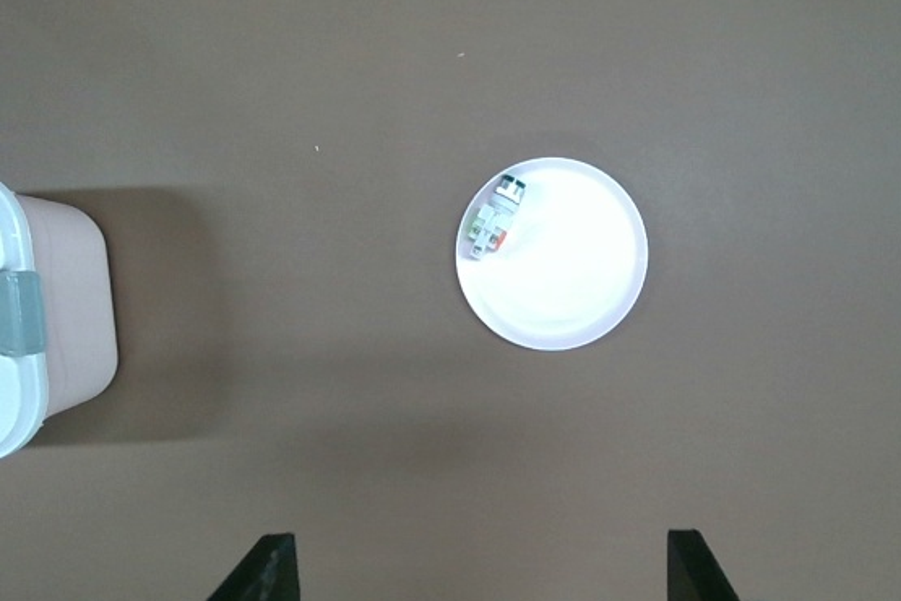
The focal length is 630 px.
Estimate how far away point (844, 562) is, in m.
0.641
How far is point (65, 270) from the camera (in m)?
0.543
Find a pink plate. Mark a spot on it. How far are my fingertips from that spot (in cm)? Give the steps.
Where the fingertips would meet: pixel (481, 543), depth ≈ 16.4 cm
Pink plate: pixel (569, 270), depth ≈ 61.9 cm
Forward = object depth - fingertip depth = 61.9 - 16.4 = 45.5 cm
Right of the fingertips ≈ 5.6 cm
Down from the fingertips ≈ -10.3 cm
Distance = √(forward² + right² + down²) = √(45.5² + 5.6² + (-10.3)²) = 47.0 cm
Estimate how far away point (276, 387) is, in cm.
63.8
